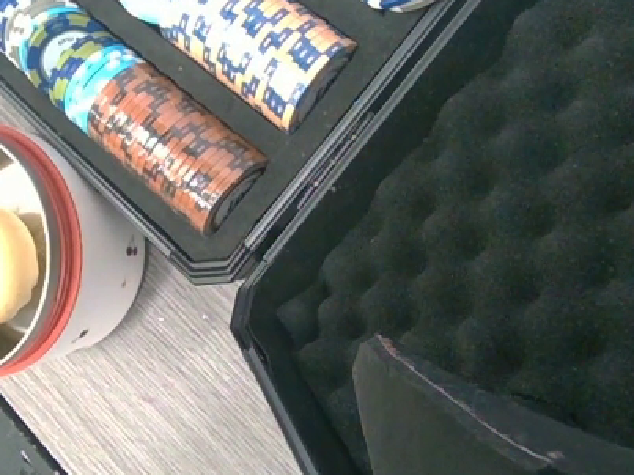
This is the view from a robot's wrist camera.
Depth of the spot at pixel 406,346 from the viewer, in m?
0.227 meters
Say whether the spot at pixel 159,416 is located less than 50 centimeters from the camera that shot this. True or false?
True
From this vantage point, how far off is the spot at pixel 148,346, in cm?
33.5 centimeters
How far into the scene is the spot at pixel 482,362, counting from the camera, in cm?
20.6 centimeters
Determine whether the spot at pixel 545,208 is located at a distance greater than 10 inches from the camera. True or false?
False
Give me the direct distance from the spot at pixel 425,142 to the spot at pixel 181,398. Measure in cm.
17.3 centimeters
